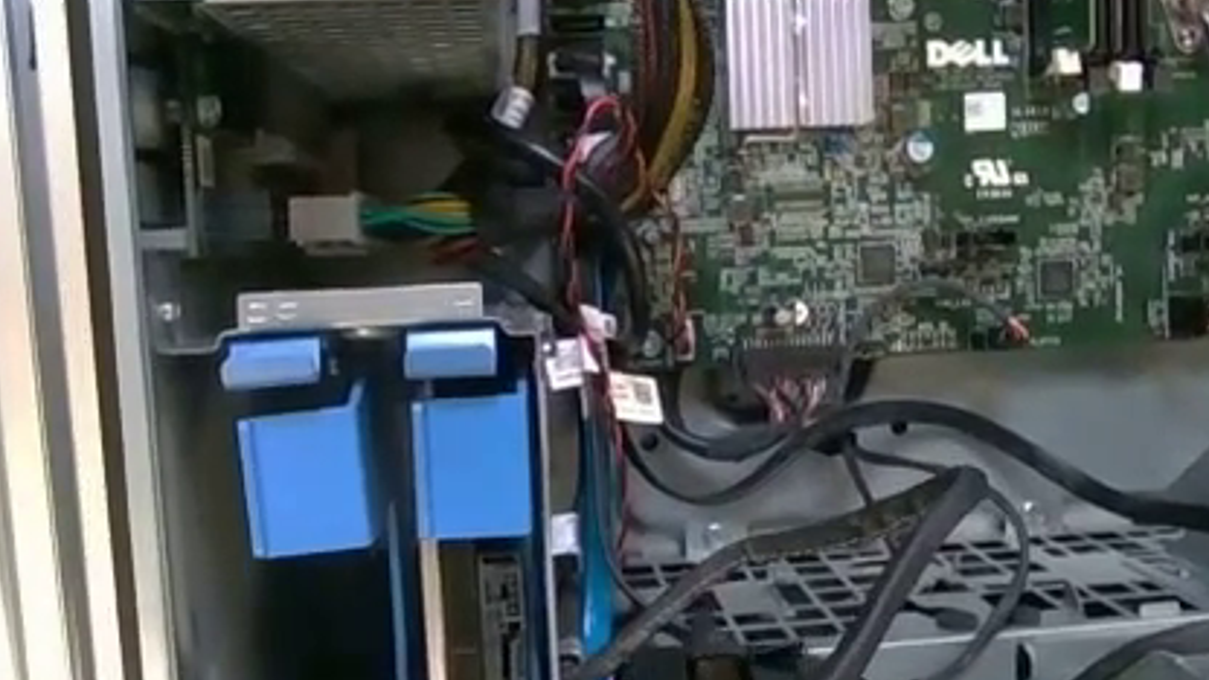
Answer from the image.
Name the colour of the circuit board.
The circuit board is green.

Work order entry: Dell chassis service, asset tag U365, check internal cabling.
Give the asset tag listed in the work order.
U365

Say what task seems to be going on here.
Servicing the inside of a computer

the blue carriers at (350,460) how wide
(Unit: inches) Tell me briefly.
Probably around 0.9in.

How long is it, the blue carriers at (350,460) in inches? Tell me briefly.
About 1.6in, I think.

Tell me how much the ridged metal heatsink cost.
I can't tell what the heatsink cost from a photo.

